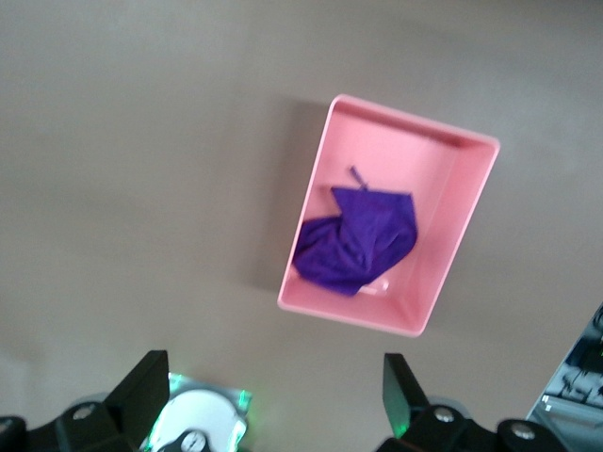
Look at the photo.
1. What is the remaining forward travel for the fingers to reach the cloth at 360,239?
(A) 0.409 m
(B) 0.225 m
(A)
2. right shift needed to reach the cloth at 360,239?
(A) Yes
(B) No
(A)
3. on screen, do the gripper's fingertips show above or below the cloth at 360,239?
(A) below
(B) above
(A)
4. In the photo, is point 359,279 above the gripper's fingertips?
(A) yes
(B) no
(A)
